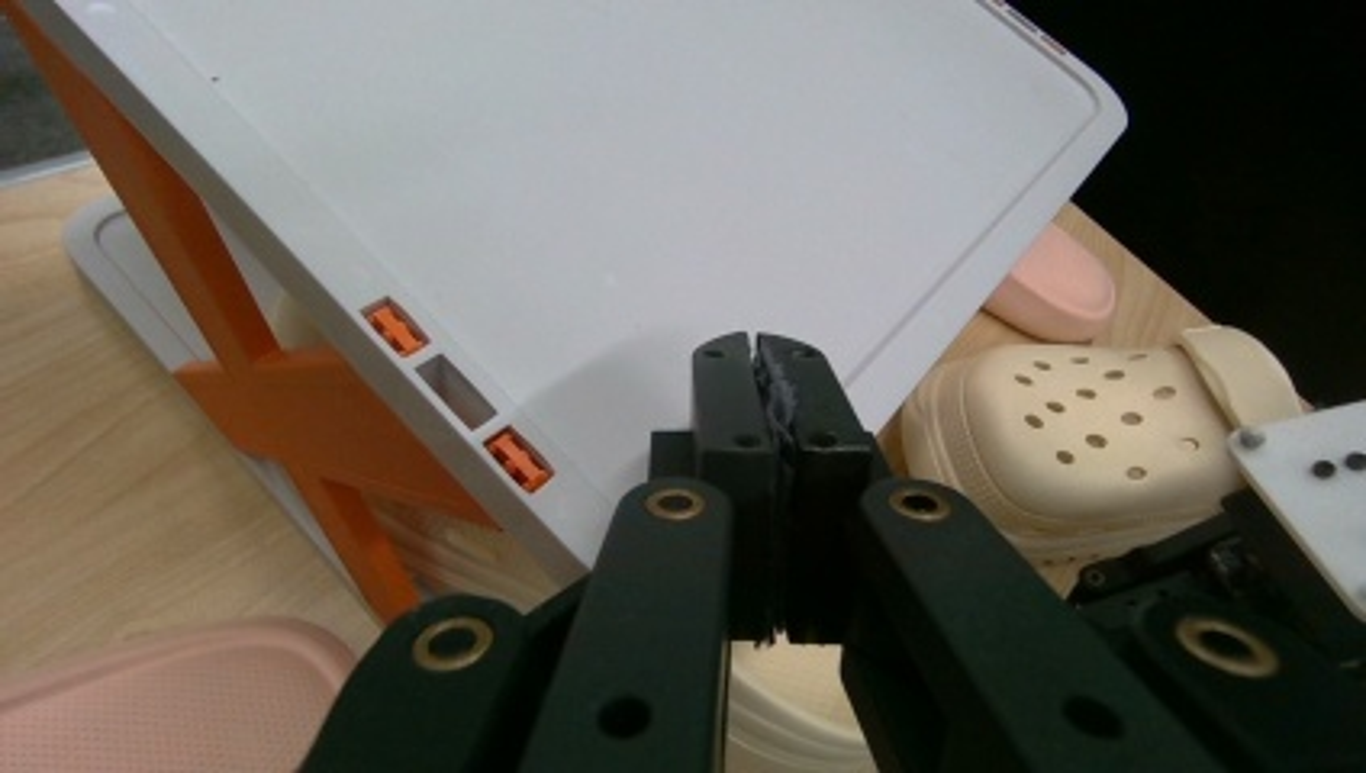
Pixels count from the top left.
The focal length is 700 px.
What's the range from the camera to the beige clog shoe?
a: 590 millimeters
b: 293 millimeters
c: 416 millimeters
b
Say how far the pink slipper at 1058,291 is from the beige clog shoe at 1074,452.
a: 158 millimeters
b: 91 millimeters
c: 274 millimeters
a
